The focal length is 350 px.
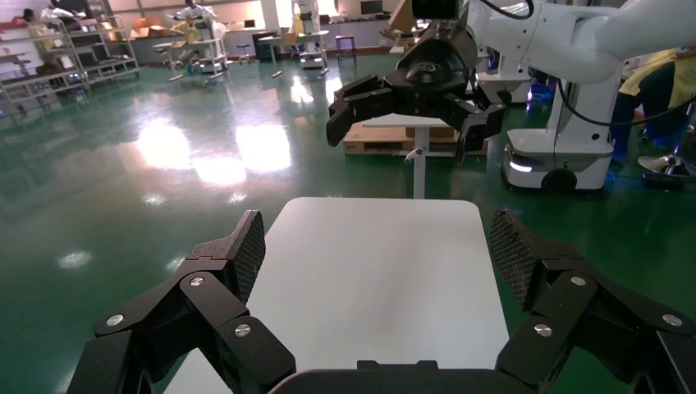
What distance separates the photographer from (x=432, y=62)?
0.353 meters
